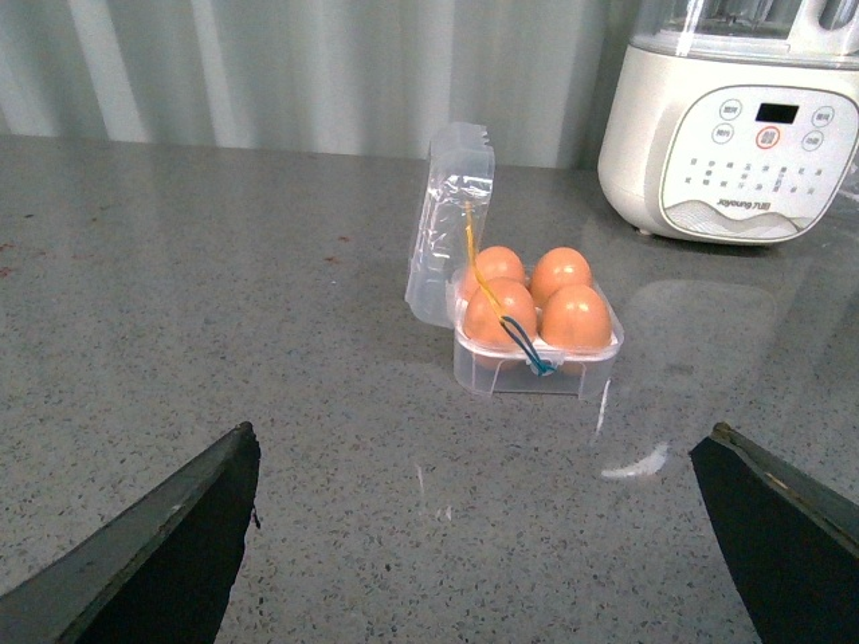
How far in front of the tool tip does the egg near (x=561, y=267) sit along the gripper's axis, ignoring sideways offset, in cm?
About 24.1 centimeters.
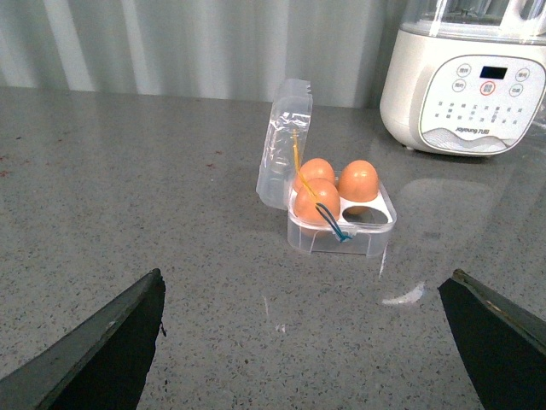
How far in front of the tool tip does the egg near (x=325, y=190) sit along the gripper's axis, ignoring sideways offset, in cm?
About 19.7 centimeters.
